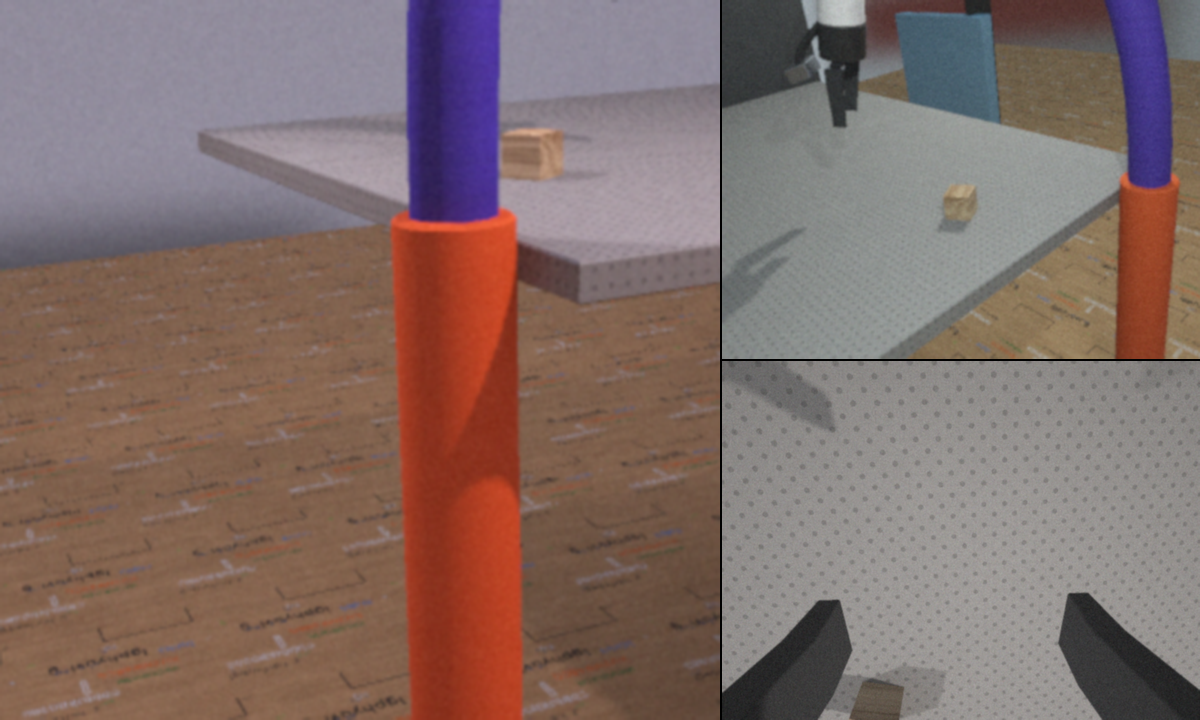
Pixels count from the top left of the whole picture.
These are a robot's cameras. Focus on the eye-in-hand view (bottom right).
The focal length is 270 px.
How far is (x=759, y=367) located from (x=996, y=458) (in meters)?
0.186

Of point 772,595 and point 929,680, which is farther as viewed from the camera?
point 929,680

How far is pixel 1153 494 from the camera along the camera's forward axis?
0.241m

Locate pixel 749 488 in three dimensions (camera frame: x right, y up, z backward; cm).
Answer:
(-16.8, 4.1, -21.3)

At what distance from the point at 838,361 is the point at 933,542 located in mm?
153

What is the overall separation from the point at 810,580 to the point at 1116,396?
30.1 centimetres

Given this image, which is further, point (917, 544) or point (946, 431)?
point (917, 544)

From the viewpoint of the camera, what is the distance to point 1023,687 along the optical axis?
28.3 centimetres

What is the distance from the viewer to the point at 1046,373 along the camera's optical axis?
209mm

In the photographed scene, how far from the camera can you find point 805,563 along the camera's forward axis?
232 millimetres

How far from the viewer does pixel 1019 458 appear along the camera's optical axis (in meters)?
0.224

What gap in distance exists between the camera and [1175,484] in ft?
0.788

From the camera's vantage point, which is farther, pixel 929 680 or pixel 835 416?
pixel 929 680

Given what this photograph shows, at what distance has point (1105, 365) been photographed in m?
0.211

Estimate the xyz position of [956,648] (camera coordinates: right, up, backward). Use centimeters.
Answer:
(-0.5, -10.7, -26.5)

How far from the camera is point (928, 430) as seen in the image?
0.213 meters

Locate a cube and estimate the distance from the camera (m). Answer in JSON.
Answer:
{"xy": [877, 702], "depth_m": 0.247}

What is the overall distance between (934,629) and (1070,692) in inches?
6.57
